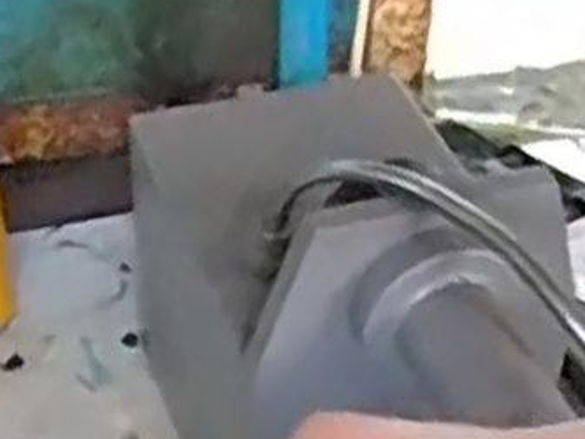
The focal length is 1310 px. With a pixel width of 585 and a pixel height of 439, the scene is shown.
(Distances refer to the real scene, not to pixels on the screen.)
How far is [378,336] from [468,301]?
0.053m

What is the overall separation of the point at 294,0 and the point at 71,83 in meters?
0.307

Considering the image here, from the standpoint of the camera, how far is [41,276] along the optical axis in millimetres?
1078

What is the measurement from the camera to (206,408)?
868mm

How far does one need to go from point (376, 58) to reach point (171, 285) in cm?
54.8

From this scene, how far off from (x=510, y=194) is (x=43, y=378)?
0.462 metres

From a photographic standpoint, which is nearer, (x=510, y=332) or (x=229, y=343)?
(x=510, y=332)

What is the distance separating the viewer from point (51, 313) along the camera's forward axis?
1058 millimetres

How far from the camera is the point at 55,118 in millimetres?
1310

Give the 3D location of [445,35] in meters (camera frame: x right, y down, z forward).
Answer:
(0.249, -0.298, 2.152)

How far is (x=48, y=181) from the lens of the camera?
1.308 meters

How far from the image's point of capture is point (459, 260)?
2.116 ft

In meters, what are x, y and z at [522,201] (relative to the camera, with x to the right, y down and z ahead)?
(0.119, -0.010, 0.678)

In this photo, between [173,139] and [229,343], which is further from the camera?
[173,139]

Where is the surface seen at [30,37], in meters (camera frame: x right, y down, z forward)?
(-0.249, -0.172, 1.284)

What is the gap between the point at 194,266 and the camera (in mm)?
818

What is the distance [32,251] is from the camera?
42.87 inches

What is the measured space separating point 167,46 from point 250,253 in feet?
1.917

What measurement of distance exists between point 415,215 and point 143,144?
0.287 meters

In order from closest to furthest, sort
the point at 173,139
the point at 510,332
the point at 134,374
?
1. the point at 510,332
2. the point at 173,139
3. the point at 134,374

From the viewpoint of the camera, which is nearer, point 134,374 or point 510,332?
point 510,332

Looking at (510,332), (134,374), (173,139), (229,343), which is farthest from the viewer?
(134,374)

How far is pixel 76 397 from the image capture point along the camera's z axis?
98.6 centimetres
